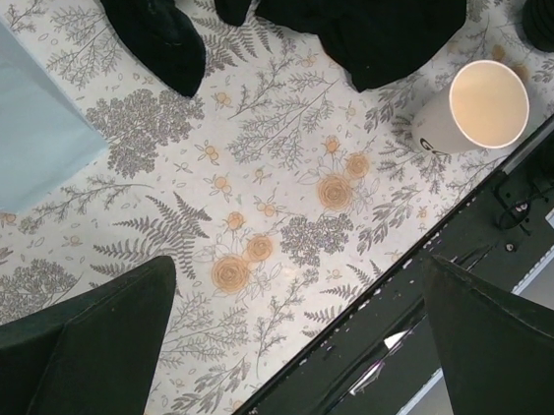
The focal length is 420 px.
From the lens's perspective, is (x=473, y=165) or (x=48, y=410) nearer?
(x=48, y=410)

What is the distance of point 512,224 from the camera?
0.503 metres

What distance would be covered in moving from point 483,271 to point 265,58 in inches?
14.26

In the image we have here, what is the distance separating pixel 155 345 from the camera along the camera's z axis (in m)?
0.133

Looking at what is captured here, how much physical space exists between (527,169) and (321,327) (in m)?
0.326

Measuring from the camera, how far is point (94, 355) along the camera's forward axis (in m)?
0.095

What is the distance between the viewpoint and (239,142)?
470 mm

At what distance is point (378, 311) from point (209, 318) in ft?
0.618

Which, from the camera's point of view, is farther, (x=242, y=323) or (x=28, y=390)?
(x=242, y=323)

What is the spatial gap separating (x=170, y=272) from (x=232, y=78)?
368 mm

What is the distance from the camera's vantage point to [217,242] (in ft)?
1.506

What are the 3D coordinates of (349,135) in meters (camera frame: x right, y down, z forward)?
(0.086, -0.084, 0.489)

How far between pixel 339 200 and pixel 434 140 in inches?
4.84

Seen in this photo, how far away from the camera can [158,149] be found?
1.500ft

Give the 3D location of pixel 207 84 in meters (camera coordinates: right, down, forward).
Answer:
(-0.076, -0.136, 0.470)

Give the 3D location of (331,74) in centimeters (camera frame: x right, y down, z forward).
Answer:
(6.4, -15.6, 49.1)

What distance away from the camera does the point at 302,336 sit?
46.3 centimetres

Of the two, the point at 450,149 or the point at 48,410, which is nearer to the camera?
the point at 48,410

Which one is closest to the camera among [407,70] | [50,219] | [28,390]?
[28,390]

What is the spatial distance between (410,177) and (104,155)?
13.43 inches

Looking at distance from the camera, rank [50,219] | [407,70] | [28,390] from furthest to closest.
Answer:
[407,70], [50,219], [28,390]

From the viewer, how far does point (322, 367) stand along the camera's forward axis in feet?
1.518

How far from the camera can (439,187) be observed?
1.642 ft
